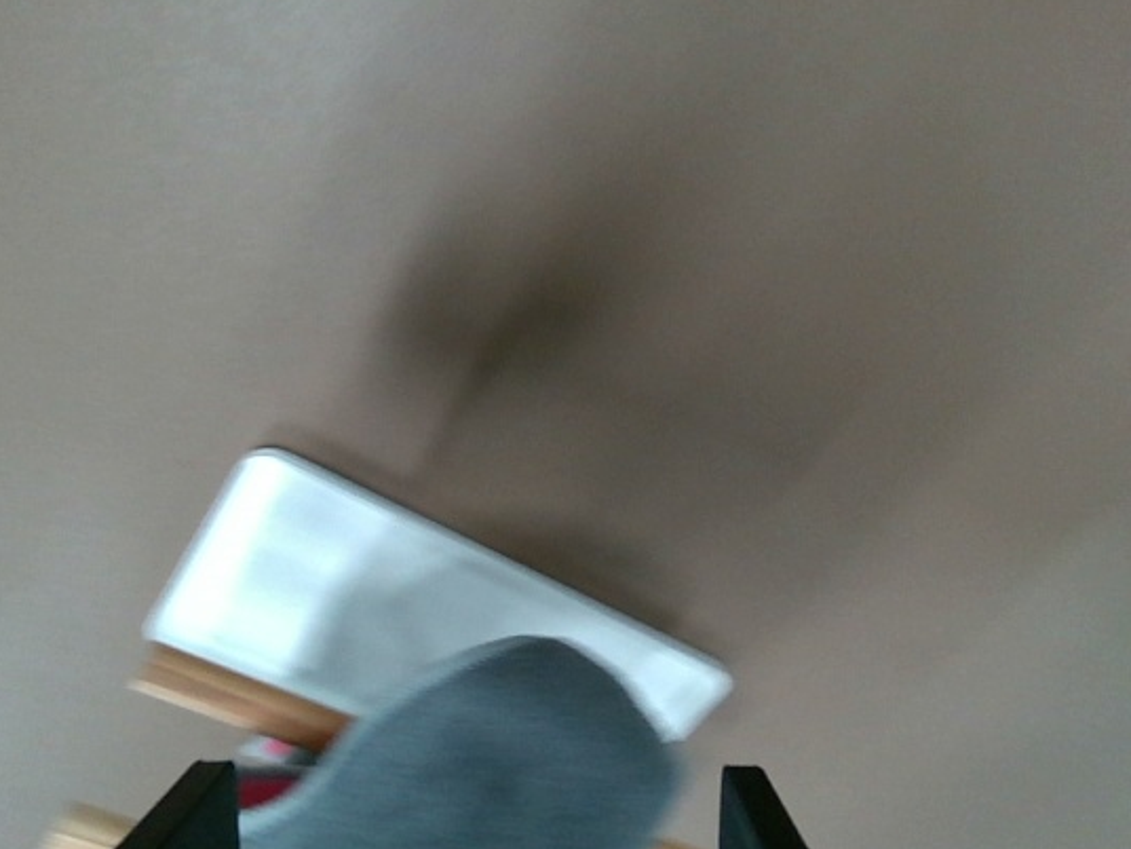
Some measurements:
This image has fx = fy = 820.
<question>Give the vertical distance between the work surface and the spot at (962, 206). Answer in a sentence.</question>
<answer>It's 0 millimeters up.</answer>
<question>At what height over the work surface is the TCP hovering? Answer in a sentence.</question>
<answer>The tips are 178 millimeters up.</answer>
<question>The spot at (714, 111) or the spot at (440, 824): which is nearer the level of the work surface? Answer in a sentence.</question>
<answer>The spot at (714, 111) is lower.</answer>
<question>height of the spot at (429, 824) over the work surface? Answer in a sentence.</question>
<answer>It's 121 millimeters up.</answer>
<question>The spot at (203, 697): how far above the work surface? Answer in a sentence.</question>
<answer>Its height is 104 millimeters.</answer>
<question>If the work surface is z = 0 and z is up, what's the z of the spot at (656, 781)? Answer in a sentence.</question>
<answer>It's 106 millimeters up.</answer>
